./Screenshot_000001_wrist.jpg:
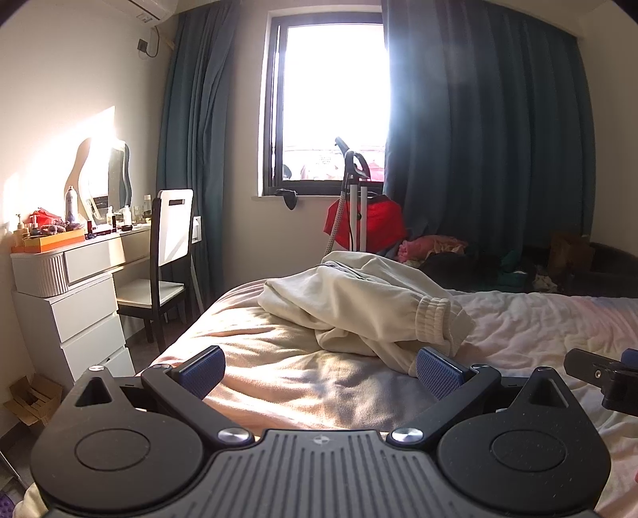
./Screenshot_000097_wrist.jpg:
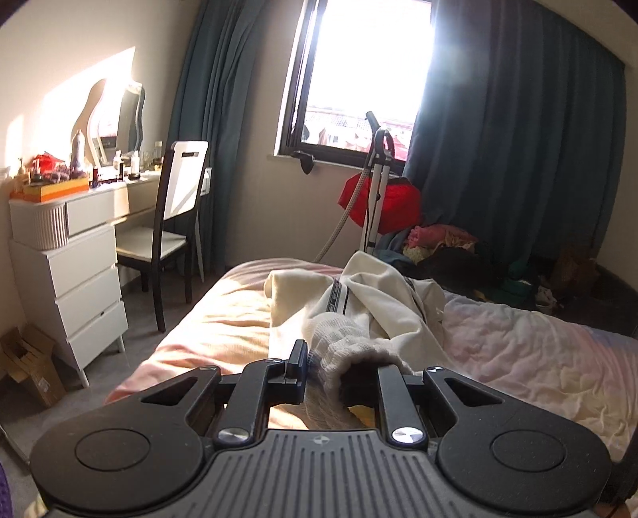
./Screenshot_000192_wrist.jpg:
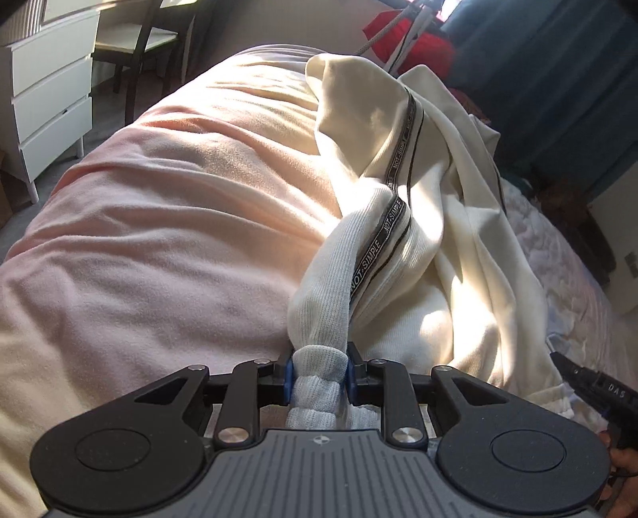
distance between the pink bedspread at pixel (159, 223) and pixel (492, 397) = 0.2 m
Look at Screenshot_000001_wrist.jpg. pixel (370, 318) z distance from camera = 0.5 m
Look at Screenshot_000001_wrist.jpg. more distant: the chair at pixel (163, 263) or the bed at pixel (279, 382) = the chair
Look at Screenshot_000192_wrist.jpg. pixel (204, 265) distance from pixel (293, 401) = 0.1 m
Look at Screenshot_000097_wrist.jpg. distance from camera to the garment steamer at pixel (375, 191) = 1.2 m
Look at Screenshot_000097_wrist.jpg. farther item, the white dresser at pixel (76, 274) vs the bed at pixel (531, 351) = the white dresser
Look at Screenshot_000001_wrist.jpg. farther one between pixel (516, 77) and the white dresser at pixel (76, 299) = pixel (516, 77)
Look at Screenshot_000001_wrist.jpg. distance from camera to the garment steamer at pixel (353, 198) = 1.2 m
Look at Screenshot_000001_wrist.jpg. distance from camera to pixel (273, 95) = 1.7 m
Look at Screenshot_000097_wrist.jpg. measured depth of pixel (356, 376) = 0.1 m
